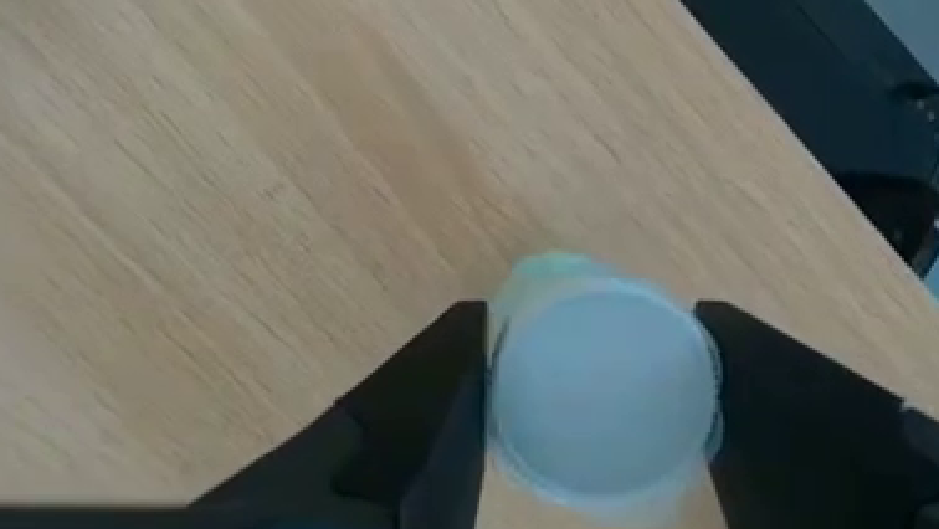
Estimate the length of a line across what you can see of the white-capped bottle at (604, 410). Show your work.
Actual span: about 2.9 cm
Endpoints: (604, 264), (604, 515)
Apparent span = 515 - 264 = 251 px
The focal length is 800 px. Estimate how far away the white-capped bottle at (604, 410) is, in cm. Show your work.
Depth = focal length * actual span / apparent span = 800 * 2.9 / 251 = 9.2 cm
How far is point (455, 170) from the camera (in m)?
0.154
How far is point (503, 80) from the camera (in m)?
0.154
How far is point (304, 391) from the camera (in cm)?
15.3
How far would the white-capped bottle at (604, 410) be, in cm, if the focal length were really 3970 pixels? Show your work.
Depth = focal length * actual span / apparent span = 3970 * 2.9 / 251 = 45.9 cm
